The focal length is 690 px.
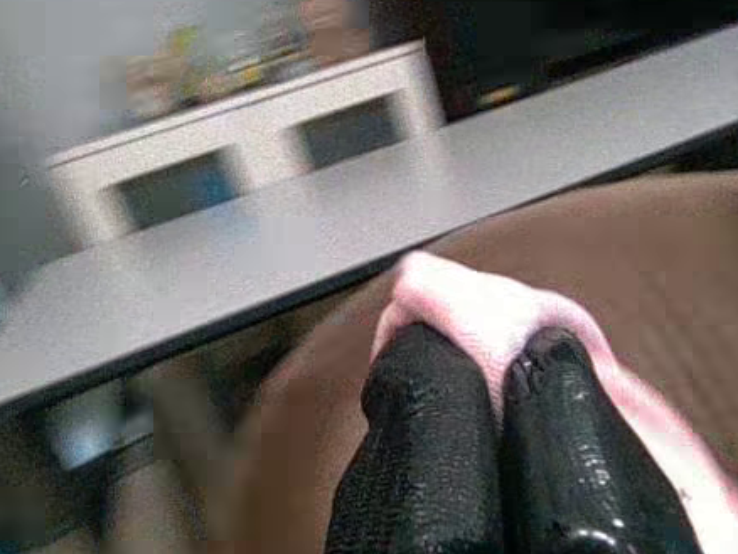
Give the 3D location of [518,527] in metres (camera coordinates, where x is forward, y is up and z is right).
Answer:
(0.062, -0.023, 0.014)

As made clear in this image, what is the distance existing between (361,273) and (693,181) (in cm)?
37.6

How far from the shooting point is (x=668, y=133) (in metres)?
0.86

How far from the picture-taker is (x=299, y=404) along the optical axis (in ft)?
1.77

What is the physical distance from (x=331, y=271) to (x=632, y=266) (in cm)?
31.3

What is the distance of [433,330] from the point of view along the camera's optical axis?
8.4 cm

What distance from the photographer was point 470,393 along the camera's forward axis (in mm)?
72

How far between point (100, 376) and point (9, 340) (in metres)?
0.25

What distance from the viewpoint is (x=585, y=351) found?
3.13 inches

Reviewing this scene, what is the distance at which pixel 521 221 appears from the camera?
693 mm

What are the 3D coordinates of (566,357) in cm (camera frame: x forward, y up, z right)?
(7.6, -0.9, 2.3)

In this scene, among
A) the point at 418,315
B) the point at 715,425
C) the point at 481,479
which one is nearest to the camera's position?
the point at 481,479

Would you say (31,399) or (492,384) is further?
(31,399)

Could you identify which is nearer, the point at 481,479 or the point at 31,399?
the point at 481,479

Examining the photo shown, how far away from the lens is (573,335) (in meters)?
0.08

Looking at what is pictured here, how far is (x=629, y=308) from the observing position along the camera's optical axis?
2.106ft

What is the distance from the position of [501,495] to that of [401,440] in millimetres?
11

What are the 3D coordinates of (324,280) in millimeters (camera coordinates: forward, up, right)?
(733, -4, -46)

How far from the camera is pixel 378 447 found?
0.07 meters

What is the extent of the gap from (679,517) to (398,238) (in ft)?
2.38

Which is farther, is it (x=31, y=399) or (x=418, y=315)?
(x=31, y=399)

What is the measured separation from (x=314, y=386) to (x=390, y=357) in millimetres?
480

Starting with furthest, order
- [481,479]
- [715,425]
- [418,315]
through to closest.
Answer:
[715,425]
[418,315]
[481,479]
